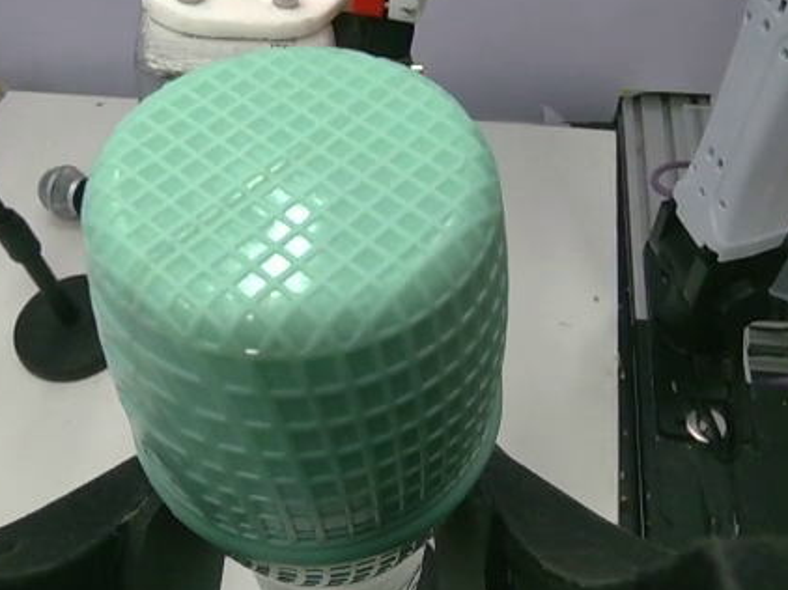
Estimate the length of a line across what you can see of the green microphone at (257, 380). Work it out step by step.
Real size ≈ 4.0 cm
Edges: (119, 398), (503, 350)
Apparent size = √((503 - 119)² + (398 - 350)²) = 387 px
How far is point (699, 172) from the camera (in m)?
0.463
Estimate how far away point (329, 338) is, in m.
0.060
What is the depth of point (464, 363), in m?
0.071
